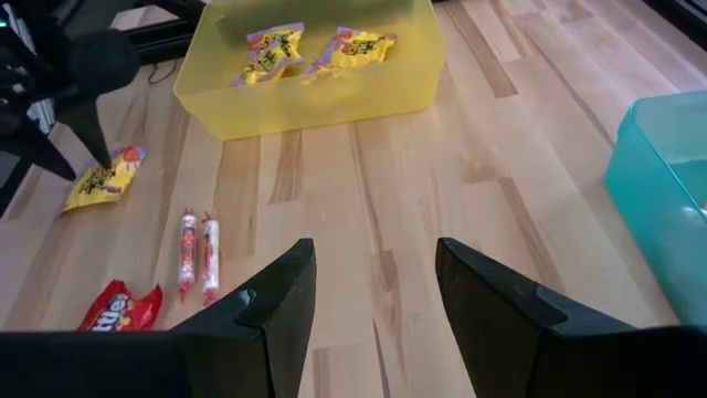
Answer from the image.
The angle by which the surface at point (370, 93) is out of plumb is 2 deg.
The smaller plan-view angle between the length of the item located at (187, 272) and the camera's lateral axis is 76 deg.
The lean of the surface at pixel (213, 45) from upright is 12 deg.
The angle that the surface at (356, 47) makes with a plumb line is 87 deg.
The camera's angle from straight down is 36 deg.
